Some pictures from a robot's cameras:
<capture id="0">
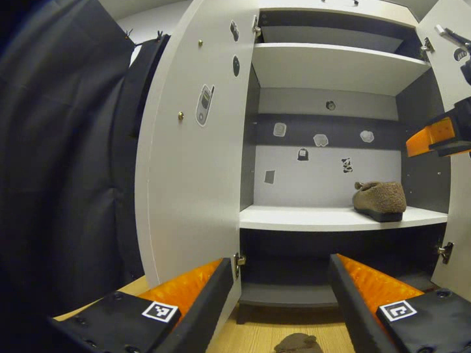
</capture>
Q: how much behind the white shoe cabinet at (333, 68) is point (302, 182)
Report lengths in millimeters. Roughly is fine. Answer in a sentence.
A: I'd say 190 mm.
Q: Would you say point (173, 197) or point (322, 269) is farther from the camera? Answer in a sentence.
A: That would be point (322, 269).
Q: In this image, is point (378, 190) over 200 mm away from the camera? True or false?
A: True.
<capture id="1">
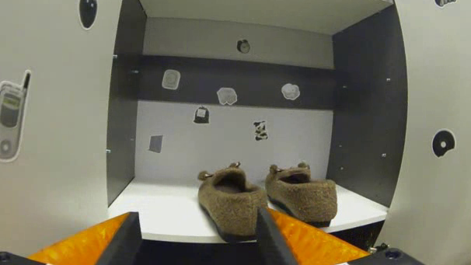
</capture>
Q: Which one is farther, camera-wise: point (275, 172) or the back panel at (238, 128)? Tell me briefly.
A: Looks like the back panel at (238, 128).
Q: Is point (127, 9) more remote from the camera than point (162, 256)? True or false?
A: False.
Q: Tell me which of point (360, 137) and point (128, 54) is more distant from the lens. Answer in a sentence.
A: Point (360, 137) is further.
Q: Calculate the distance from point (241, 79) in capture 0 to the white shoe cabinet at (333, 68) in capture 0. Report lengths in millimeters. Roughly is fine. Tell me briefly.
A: Looks like 379 mm.
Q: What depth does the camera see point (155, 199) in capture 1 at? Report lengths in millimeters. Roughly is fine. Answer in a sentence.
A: The depth is 462 mm.
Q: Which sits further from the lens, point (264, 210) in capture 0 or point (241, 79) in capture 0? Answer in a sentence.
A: Point (264, 210) in capture 0 is further.
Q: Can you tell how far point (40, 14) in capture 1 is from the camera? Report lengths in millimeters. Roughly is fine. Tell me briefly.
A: About 126 mm.
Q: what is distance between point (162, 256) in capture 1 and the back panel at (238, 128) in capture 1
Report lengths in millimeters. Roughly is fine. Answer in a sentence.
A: They're about 426 mm apart.
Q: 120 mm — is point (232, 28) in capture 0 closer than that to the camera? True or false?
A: False.
